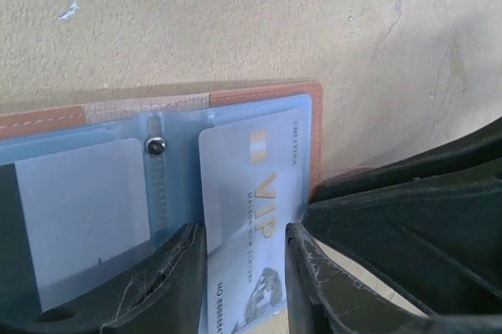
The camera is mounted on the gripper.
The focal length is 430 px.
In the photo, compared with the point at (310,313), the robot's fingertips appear higher.
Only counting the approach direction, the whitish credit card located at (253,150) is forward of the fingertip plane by 3.1 centimeters.
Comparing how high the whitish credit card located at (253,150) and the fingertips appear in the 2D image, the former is higher.
